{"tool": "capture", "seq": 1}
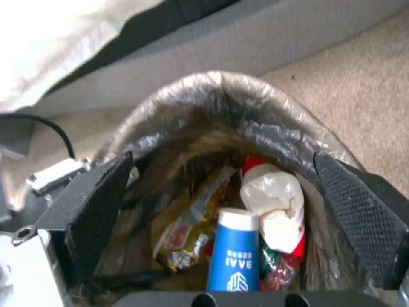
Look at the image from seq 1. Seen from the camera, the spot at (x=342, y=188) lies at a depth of 0.10m.
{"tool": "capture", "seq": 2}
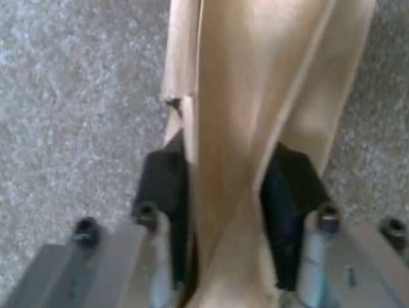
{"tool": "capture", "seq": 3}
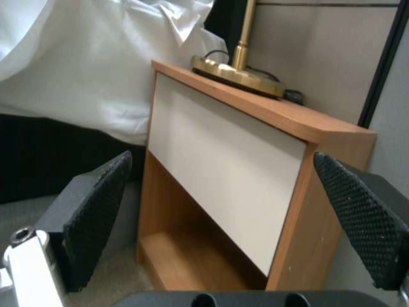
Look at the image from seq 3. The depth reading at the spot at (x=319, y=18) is 0.50m.
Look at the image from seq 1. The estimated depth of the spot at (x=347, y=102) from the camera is 0.40m.
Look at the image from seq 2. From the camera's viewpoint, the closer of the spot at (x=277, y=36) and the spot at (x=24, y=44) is the spot at (x=277, y=36).
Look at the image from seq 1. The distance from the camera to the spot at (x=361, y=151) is 0.36m.
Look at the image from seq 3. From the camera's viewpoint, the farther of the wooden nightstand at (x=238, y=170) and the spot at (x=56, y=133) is the spot at (x=56, y=133).
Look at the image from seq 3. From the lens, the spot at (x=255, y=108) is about 0.27m away.
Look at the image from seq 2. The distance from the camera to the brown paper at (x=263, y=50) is 0.13m.
